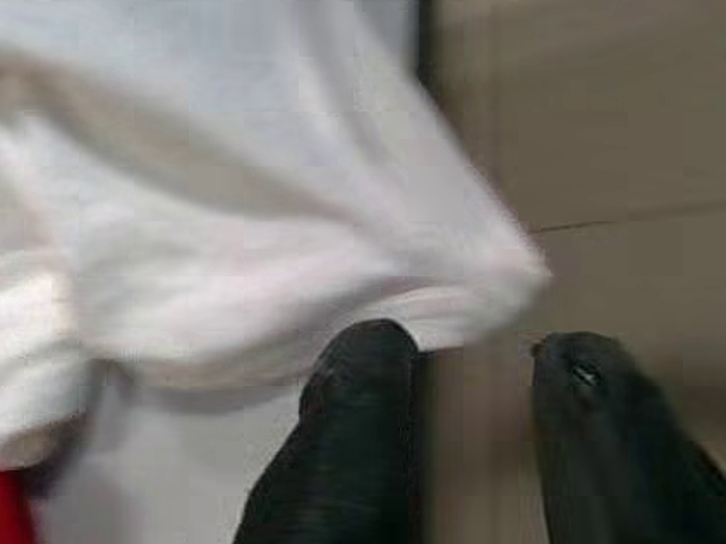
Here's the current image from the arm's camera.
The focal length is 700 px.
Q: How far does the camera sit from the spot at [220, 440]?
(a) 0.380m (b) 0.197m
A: b
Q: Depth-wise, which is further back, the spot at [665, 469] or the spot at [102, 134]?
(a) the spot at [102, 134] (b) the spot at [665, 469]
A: a
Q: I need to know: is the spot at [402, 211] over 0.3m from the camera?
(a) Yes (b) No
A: b
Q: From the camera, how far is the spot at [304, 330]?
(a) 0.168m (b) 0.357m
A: a
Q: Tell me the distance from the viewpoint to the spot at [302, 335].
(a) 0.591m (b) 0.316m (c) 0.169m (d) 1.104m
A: c
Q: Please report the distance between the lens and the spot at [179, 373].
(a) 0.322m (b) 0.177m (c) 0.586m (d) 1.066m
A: b
